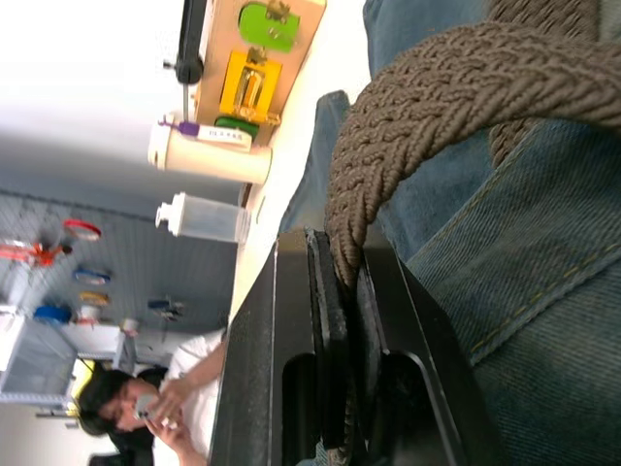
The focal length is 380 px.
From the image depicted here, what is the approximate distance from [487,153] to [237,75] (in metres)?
0.483

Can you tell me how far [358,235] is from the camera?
0.232 ft

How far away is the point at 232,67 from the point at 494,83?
1.727 ft

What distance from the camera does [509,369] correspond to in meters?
0.082

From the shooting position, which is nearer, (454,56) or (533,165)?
(454,56)

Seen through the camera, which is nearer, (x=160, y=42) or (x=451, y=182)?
(x=451, y=182)

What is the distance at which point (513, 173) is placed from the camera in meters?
0.102

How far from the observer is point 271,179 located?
61.4cm

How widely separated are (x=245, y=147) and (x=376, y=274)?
1.905ft

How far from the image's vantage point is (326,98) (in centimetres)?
35.9

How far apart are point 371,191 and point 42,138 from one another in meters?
1.005

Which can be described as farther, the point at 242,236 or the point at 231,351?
the point at 242,236

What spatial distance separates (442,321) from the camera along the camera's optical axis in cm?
6.2

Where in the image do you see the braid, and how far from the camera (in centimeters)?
(437, 108), 6.6 centimeters

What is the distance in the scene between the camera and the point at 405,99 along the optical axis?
0.071 metres

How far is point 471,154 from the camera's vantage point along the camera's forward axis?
0.453 ft

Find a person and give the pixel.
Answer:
(147, 407)

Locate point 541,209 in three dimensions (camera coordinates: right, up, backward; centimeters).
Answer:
(6.1, 0.4, -9.4)

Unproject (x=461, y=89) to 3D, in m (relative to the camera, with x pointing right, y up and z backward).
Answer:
(0.027, 0.024, -0.065)
